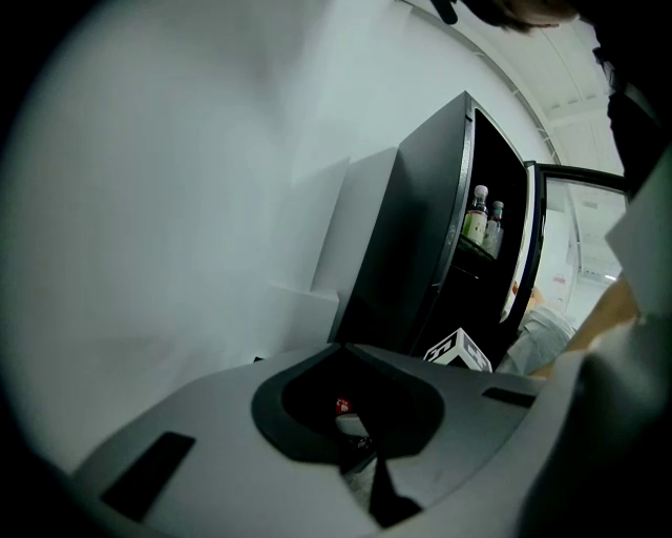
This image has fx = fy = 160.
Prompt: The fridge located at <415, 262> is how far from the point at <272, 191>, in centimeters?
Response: It's about 43.8 cm.

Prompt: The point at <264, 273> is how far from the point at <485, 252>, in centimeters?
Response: It's about 63.7 cm.

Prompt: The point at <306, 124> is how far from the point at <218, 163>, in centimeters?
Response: It's about 30.4 cm.

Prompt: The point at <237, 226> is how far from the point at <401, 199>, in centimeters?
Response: It's about 50.4 cm.

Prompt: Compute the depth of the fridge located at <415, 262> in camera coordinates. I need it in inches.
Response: About 12.6 in.

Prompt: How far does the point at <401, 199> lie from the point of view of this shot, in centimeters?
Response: 43.8 cm or so.

